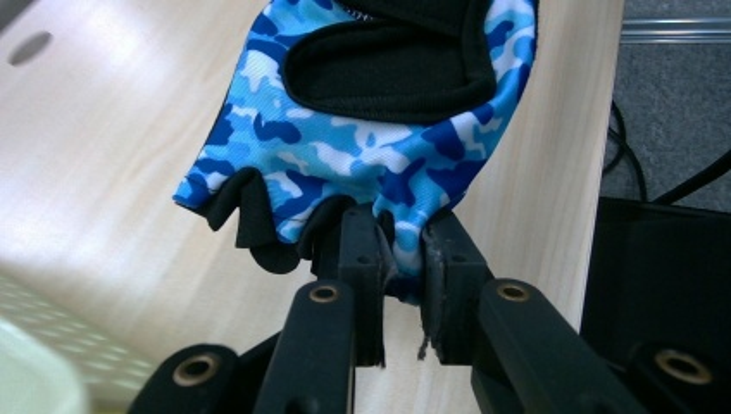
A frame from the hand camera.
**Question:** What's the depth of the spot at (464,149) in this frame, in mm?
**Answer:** Approximately 85 mm.

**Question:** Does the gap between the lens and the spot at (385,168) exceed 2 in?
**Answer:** yes

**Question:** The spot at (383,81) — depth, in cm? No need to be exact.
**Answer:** It's about 9 cm away.

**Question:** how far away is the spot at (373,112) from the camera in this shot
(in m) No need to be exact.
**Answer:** 0.09 m or so.

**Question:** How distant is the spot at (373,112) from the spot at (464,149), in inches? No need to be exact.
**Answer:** Roughly 1 in in a straight line.

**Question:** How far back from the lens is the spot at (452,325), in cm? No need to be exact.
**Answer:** That's 7 cm.

